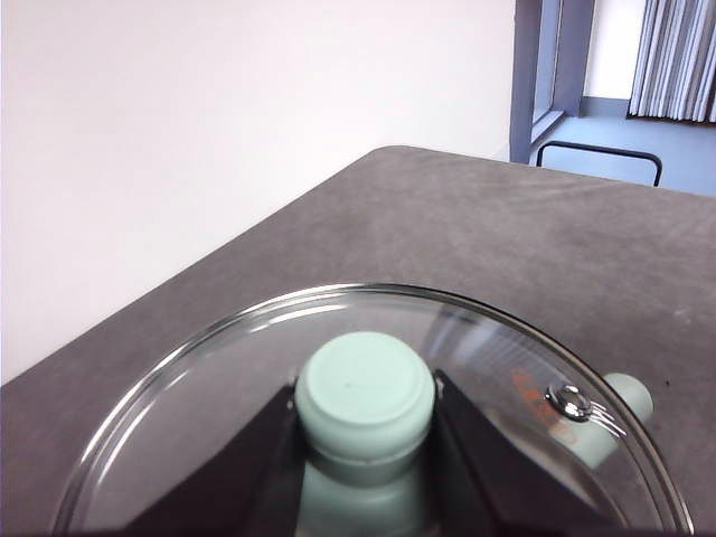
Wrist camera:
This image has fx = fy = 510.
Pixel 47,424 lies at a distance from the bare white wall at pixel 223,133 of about 37.5cm.
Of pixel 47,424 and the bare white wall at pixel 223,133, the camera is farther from the bare white wall at pixel 223,133.
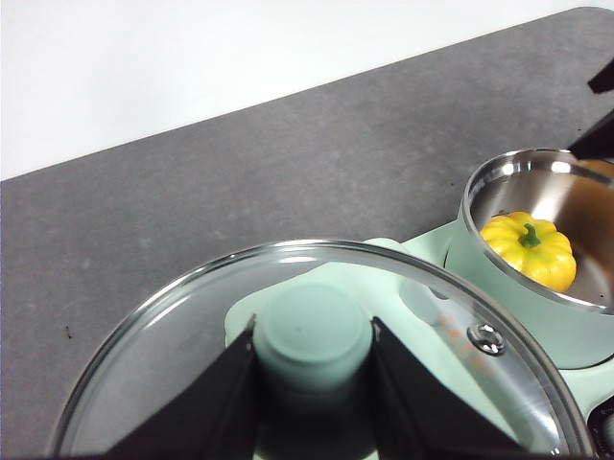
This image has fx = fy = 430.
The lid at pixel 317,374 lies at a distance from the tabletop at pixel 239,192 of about 46.6cm.
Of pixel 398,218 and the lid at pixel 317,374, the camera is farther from pixel 398,218.
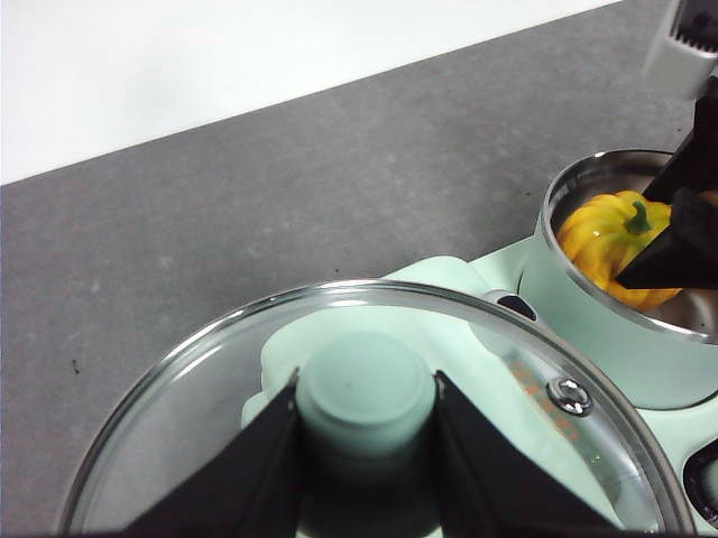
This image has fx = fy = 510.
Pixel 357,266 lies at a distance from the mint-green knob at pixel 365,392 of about 37.9cm.
